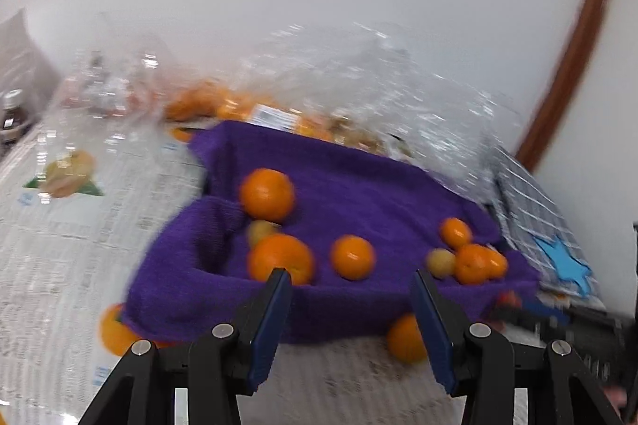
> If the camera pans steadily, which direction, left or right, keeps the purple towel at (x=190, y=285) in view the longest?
left
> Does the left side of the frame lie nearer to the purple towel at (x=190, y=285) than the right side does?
yes
